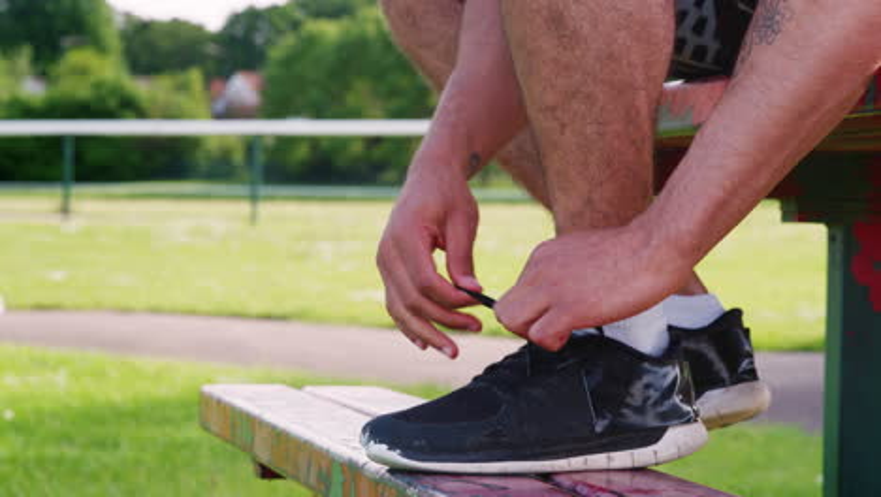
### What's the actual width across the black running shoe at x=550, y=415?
0.11 meters

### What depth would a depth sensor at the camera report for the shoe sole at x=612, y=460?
1.49 meters

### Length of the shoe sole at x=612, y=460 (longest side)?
0.29 meters

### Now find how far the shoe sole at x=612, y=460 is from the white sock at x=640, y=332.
0.12 meters

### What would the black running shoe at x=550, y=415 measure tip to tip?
0.28 meters

